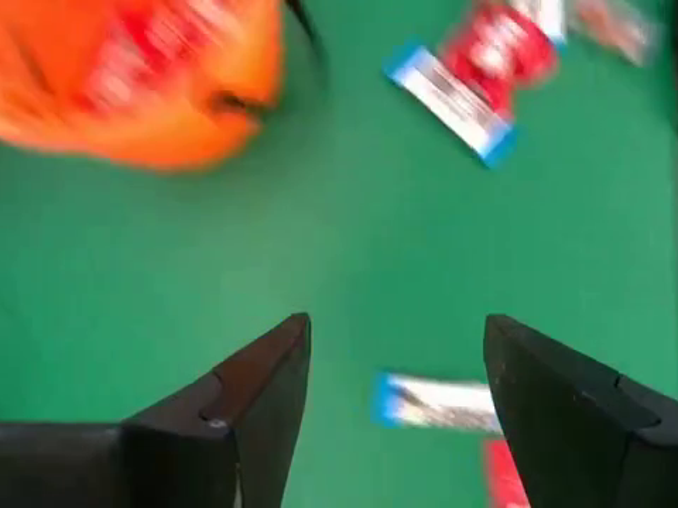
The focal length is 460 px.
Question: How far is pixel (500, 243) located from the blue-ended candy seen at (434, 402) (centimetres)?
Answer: roughly 11.9 cm

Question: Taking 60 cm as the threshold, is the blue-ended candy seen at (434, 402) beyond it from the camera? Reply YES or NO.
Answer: NO

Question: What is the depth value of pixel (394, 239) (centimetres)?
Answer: roughly 31.8 cm

